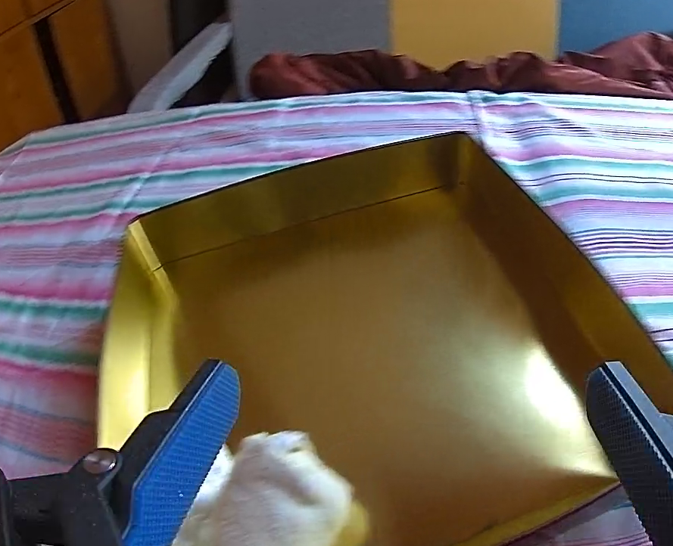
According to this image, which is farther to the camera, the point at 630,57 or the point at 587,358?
the point at 630,57

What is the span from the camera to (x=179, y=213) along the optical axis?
339mm

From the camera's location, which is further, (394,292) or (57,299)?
(57,299)

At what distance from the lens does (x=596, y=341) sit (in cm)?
24.4

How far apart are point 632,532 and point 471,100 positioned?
1.523ft

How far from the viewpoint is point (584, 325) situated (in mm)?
254

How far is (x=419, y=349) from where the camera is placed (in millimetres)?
278

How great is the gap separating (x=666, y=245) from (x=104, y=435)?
40.0 centimetres

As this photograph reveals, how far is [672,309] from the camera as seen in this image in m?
0.254

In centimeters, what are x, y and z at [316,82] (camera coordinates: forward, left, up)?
(60.1, 3.3, 26.0)

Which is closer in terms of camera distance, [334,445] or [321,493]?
[321,493]

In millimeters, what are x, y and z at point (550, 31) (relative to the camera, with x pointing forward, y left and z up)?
(862, -469, 545)

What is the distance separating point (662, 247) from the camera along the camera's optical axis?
29.5cm

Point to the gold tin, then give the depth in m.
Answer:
[383, 308], 0.304 m

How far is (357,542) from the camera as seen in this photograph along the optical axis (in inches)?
7.94

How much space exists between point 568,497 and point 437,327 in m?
0.133

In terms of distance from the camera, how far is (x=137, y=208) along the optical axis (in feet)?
1.431

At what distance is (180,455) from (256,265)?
26.8cm
